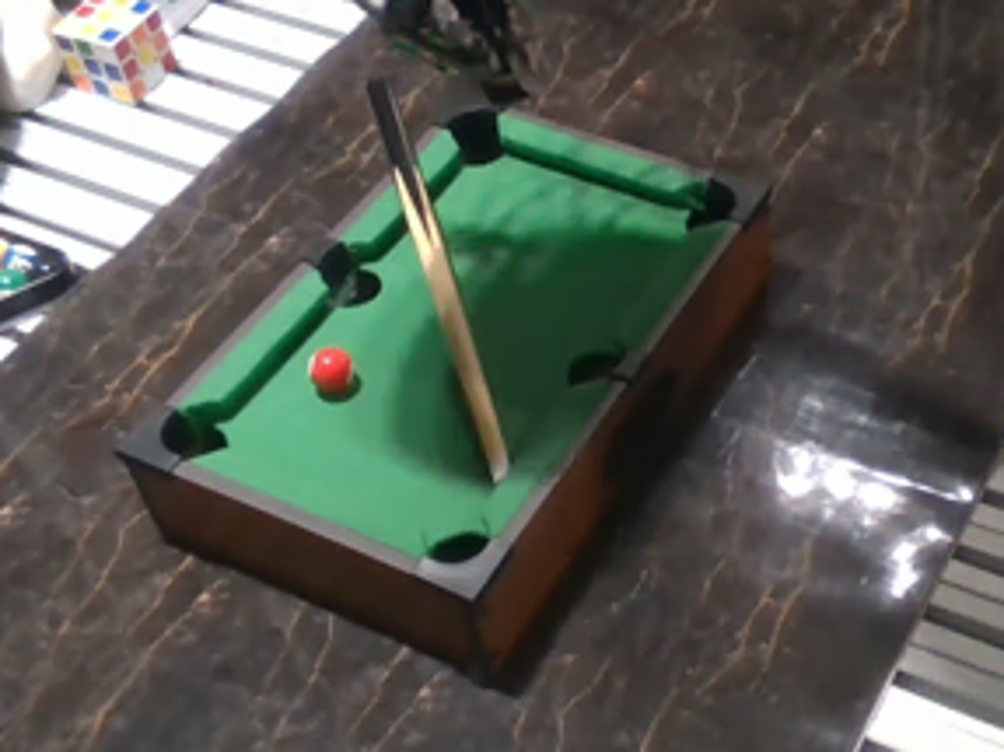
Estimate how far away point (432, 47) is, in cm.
76.5
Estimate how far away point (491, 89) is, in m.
0.827
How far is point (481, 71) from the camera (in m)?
0.816
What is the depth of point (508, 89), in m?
0.830
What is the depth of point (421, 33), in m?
0.746
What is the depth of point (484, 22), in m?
0.797
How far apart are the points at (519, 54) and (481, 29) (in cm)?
4.5
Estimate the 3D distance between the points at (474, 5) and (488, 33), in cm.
2.0
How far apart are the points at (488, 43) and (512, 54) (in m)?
0.036
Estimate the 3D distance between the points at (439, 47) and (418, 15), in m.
0.029
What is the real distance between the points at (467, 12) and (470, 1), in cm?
0.7
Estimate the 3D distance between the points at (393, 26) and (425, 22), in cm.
1.5
